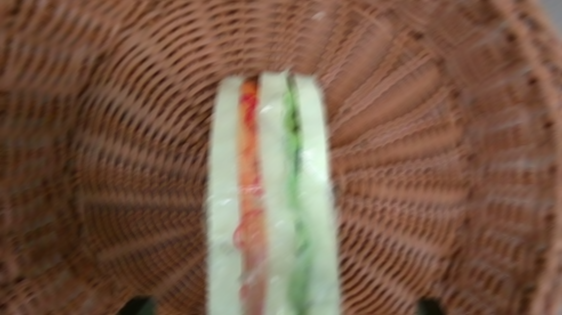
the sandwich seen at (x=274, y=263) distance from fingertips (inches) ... 0.7
